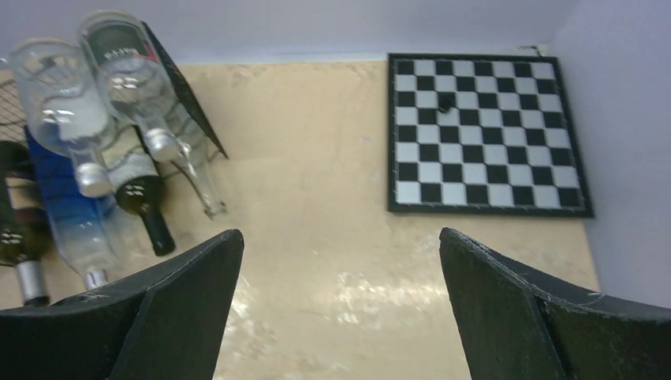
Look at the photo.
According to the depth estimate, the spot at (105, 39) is 45.2 centimetres from the camera.
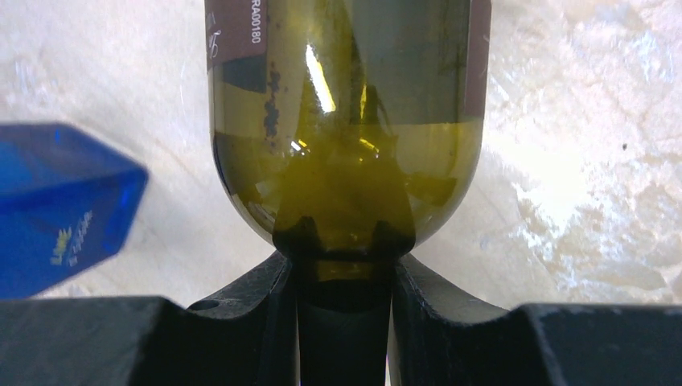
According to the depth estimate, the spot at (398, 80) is 7.6 centimetres from the camera.
